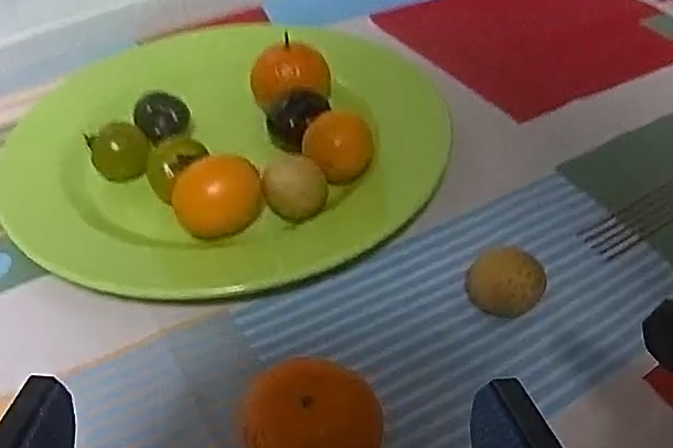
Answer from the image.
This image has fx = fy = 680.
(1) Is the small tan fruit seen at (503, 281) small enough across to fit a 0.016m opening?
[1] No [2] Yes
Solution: [1] No
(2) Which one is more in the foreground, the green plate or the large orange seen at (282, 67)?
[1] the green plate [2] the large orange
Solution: [1] the green plate
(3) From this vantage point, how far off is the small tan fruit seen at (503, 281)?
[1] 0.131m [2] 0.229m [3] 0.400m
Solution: [2] 0.229m
